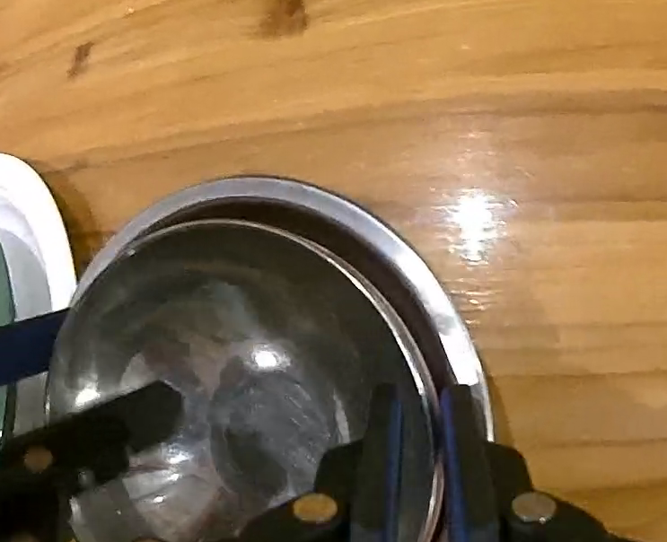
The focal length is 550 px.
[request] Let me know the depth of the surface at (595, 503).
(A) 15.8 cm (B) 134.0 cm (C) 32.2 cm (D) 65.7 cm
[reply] A
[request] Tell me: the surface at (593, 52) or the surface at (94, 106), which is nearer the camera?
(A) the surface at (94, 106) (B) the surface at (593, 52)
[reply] B
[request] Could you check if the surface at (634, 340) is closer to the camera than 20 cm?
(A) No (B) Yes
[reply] B
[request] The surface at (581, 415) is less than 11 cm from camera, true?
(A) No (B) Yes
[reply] A
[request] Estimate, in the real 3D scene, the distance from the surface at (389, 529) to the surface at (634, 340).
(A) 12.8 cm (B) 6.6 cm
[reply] A
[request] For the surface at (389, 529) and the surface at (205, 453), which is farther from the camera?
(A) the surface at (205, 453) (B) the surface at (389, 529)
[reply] A
